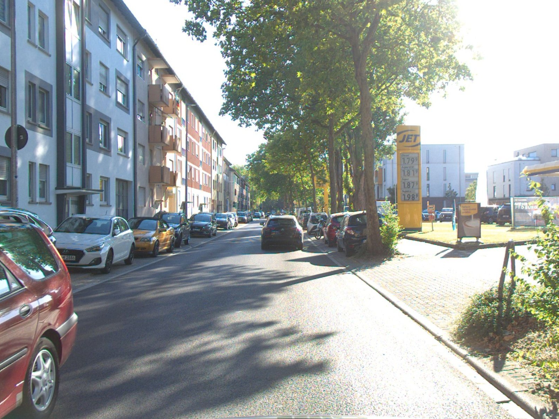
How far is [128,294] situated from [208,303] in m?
2.33

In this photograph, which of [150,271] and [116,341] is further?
[150,271]

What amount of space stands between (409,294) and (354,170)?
38306 mm

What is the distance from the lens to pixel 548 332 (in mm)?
5958

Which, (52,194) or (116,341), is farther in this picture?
(52,194)

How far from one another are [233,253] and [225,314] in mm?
13602

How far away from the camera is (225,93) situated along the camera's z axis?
111ft

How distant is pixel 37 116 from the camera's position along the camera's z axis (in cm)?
2144

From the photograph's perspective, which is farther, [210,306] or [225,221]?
[225,221]

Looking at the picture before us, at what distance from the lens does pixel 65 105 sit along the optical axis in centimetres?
2343

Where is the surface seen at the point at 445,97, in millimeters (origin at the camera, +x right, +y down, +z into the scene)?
(5802, -3729, 19614)

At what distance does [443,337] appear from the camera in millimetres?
6978

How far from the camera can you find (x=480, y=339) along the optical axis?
653 cm

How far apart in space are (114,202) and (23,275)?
27.9m

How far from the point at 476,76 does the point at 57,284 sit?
17.9 metres

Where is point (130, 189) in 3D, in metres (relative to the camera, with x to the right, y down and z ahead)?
(-9.27, -1.21, 35.24)

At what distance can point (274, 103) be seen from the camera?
29.8 meters

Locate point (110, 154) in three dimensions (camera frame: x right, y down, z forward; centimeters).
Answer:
(-906, -282, 3054)

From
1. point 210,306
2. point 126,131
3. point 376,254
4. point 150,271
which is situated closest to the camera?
point 210,306

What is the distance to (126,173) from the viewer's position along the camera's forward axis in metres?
33.6

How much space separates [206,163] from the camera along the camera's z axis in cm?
7331

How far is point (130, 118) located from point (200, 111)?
96.2ft

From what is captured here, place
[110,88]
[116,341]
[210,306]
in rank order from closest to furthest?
1. [116,341]
2. [210,306]
3. [110,88]
